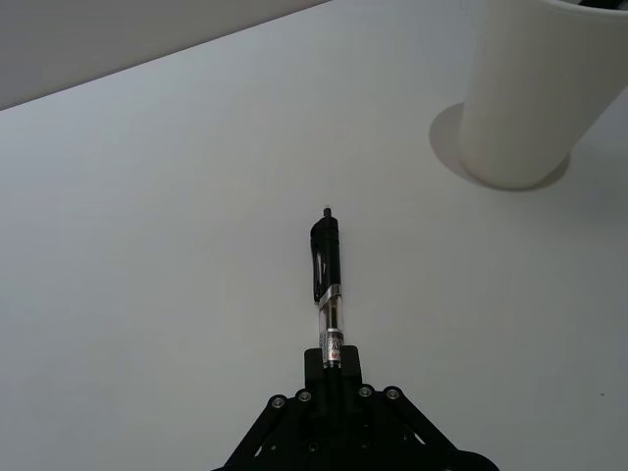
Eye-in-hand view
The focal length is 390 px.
### Is pixel (411, 258) in front of the pen holder at (535, 87), as seen from the camera? Return a boolean.
False

### Is pixel (589, 425) in front of pixel (9, 147), as seen from the camera? Return a boolean.
True

### Is pixel (602, 273) in front of pixel (590, 38), as seen from the camera? Return a boolean.
False

### Is pixel (43, 233) in front of pixel (599, 413), as seen from the camera? Return a boolean.
False

